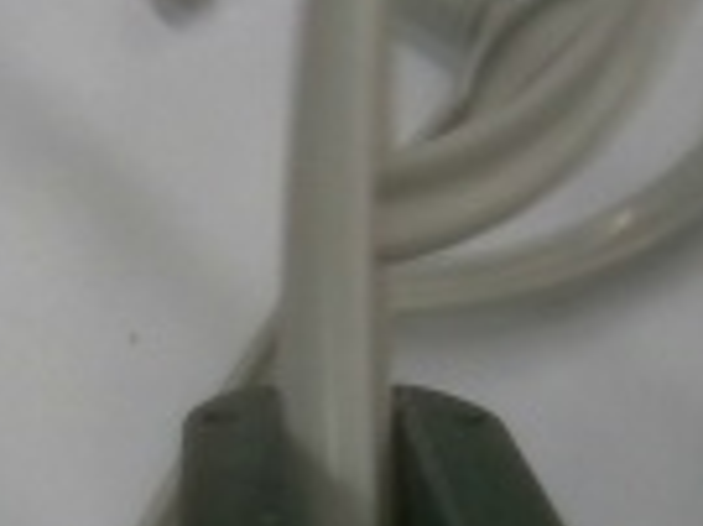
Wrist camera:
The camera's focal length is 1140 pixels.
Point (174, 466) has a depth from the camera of 18.5 centimeters.
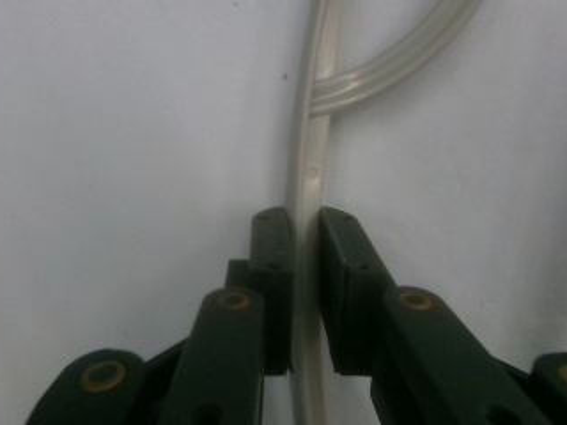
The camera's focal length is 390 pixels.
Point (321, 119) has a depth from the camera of 9.5 centimeters.
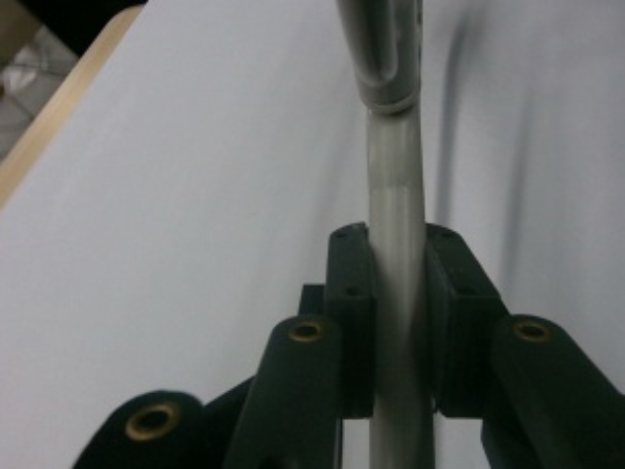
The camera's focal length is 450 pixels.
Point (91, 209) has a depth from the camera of 34.2 centimeters.
